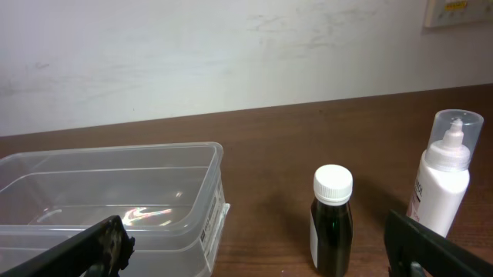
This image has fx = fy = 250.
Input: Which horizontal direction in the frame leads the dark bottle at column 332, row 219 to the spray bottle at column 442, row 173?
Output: right
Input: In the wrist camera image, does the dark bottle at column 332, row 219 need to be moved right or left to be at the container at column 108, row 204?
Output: left
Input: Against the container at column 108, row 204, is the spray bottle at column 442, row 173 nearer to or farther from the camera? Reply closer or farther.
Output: closer
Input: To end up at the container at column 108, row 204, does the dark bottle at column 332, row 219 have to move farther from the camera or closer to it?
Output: farther
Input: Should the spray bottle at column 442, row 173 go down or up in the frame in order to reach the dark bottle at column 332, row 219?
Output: down
